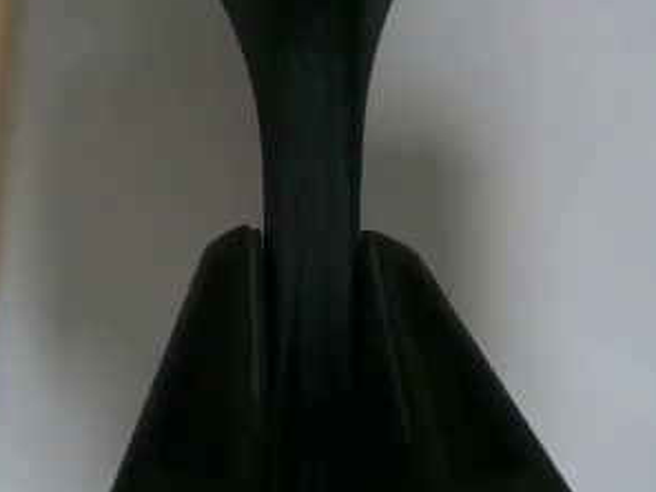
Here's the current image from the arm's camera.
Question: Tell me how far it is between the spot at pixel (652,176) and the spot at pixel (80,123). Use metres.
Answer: around 0.143 metres

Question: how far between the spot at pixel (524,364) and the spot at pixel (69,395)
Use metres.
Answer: around 0.115 metres

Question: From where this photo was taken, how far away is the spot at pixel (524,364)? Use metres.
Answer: around 0.188 metres

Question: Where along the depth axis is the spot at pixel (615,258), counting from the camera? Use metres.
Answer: around 0.190 metres

